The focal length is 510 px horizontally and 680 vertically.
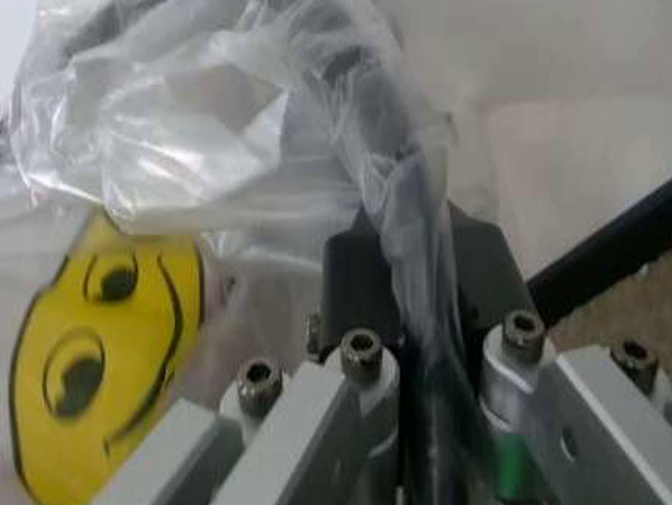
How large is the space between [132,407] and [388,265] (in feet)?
0.336

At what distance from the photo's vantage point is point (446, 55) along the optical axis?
0.391 meters

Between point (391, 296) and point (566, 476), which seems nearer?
point (566, 476)

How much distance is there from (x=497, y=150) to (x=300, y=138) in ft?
1.089

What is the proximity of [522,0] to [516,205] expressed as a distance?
14.4cm

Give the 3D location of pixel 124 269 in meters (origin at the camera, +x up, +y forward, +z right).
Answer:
(-0.004, 0.171, -0.071)

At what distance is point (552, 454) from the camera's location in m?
0.085

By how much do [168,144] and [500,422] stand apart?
0.106m

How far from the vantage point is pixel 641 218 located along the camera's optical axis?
438 millimetres

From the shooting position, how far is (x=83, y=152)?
0.158 metres

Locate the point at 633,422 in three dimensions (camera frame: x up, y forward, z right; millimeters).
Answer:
(-18, 70, 41)

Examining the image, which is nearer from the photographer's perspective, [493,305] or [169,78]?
[493,305]

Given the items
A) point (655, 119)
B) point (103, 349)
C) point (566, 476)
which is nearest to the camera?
point (566, 476)

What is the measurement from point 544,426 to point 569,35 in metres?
0.345

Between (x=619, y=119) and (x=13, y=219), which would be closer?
(x=13, y=219)

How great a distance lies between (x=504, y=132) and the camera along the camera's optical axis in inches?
16.44

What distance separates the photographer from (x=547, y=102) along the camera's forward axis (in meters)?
0.398

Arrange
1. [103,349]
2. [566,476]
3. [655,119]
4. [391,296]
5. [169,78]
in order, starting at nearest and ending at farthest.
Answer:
[566,476], [391,296], [169,78], [103,349], [655,119]

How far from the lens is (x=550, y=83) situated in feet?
1.279

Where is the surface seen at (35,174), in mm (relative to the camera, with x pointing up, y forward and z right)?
(19, 164, -98)

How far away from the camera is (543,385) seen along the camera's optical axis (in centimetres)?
8.6

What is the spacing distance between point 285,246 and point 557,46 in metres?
0.313

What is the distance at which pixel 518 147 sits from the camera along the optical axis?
424mm
